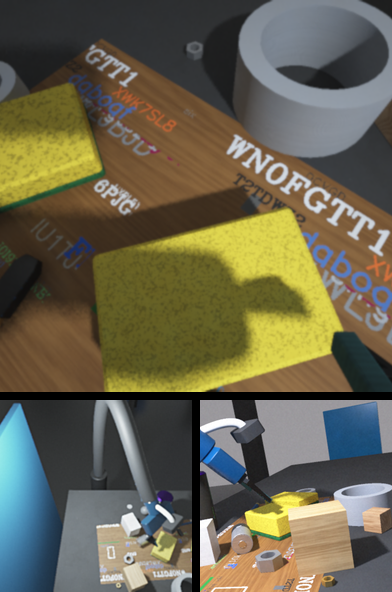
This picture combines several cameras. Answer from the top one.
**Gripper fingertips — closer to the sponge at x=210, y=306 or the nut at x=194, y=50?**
The sponge

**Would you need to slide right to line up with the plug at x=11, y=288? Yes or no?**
No

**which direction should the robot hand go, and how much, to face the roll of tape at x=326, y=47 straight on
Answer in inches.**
Right: 4.1 inches / up: 4.7 inches

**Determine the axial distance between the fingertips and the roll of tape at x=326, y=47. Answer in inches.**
6.3 inches

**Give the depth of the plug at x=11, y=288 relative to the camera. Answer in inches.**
6.2 inches

